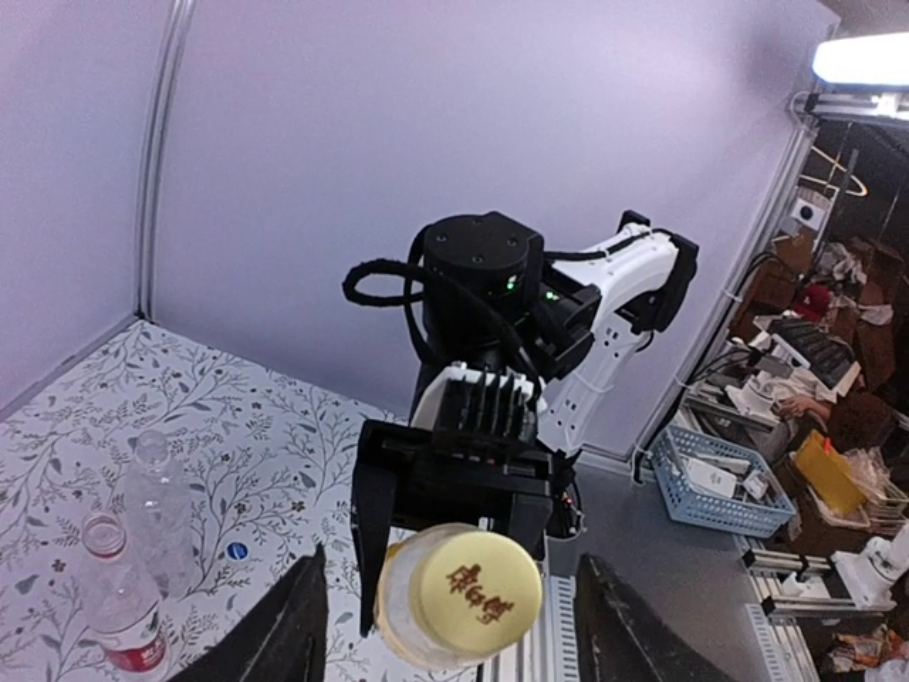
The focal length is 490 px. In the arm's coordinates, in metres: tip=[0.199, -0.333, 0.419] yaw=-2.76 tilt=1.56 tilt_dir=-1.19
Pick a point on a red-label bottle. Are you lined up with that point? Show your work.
Red-label bottle: at (121, 611)
Spot straight below the gripper: (436, 604)
Error right in the picture: about -0.163 m
Error up in the picture: about 0.079 m
Picture right, in the arm's axes = (cos(yaw), sin(yaw)) = (cos(-2.76), sin(-2.76)) = (-0.928, -0.372)
Picture up, in the arm's axes = (-sin(yaw), cos(yaw)) = (0.372, -0.928)
Move = error right * picture right + error up * picture up = -0.163 * (-0.928, -0.372) + 0.079 * (0.372, -0.928) = (0.181, -0.013) m
New position = tip + move = (0.199, -0.333) + (0.181, -0.013) = (0.380, -0.346) m
Length of the move = sqrt(0.181^2 + (-0.013)^2) = 0.181 m
Lined up (within 0.02 m)? 0.181 >= 0.02, so no
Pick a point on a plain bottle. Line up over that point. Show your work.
Plain bottle: at (155, 498)
Spot straight below the gripper: (436, 604)
Error right in the picture: about -0.180 m
Error up in the picture: about 0.185 m
Picture right, in the arm's axes = (cos(yaw), sin(yaw)) = (cos(-2.76), sin(-2.76)) = (-0.928, -0.372)
Picture up, in the arm's axes = (-sin(yaw), cos(yaw)) = (0.372, -0.928)
Move = error right * picture right + error up * picture up = -0.180 * (-0.928, -0.372) + 0.185 * (0.372, -0.928) = (0.236, -0.105) m
New position = tip + move = (0.199, -0.333) + (0.236, -0.105) = (0.435, -0.438) m
Length of the move = sqrt(0.236^2 + (-0.105)^2) = 0.258 m
Lined up already (within 0.02 m)? 0.258 >= 0.02, so no
